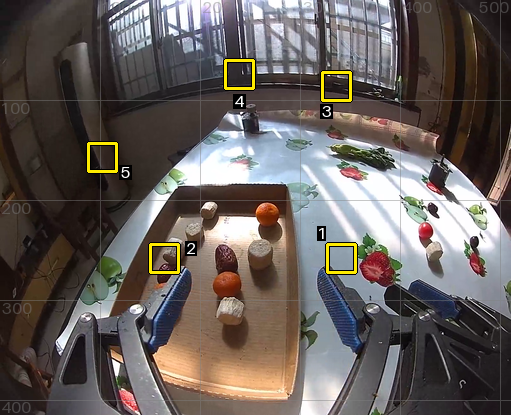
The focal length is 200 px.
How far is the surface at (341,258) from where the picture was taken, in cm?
25.1 centimeters
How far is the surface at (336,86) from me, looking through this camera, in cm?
100.8 centimeters
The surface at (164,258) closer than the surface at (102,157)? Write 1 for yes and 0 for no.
1
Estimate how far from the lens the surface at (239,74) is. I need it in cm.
117.1 centimeters
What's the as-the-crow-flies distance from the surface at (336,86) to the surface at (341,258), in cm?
124.7 centimeters
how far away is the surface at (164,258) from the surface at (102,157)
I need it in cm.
175.1 centimeters
